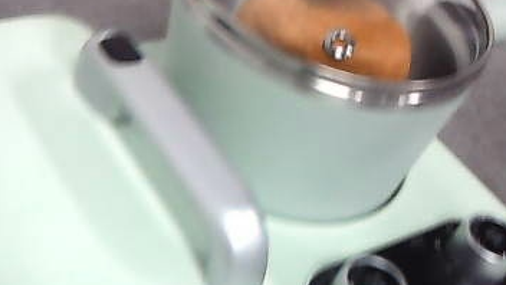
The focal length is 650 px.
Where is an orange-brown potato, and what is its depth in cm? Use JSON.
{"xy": [324, 30], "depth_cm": 31.0}
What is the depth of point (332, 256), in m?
0.332
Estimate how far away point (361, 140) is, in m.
0.296
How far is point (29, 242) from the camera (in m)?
0.261
